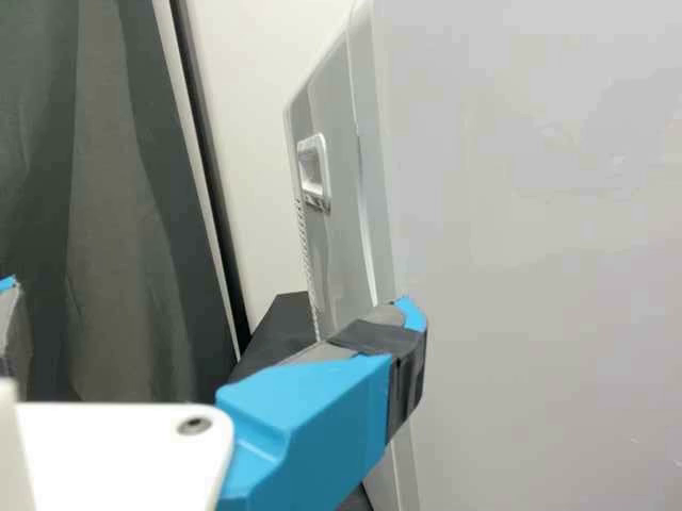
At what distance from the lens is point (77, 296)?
85.5 cm

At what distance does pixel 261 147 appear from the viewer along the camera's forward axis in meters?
0.966

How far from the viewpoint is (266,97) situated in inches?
37.26

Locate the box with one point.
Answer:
(510, 213)

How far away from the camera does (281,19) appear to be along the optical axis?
36.12 inches
